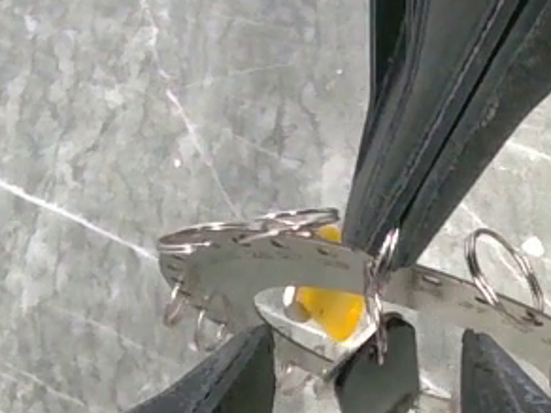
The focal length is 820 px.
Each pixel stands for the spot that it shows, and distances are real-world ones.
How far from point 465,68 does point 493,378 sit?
4.6 centimetres

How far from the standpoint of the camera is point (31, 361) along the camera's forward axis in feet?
1.274

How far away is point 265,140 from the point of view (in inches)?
16.63

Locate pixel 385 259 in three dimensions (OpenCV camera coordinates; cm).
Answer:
(2.1, 1.0, 15.1)

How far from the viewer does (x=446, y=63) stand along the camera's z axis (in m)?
0.122

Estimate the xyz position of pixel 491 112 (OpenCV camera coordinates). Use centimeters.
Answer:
(3.4, -1.5, 12.4)

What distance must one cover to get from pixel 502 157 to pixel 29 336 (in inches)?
9.42

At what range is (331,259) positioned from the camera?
16.2cm

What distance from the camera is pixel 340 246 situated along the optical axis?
0.160 meters

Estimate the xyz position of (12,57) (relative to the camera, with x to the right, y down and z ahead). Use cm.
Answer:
(-14.2, -8.2, 48.2)

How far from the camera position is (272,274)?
0.574 feet

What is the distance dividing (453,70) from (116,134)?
1.108 ft

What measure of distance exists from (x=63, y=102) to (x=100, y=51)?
37mm

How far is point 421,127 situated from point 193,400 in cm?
5.6

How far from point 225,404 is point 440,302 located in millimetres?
67

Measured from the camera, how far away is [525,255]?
1.192 feet

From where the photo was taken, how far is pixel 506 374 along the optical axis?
11.0 cm

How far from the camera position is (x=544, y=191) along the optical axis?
1.237 ft
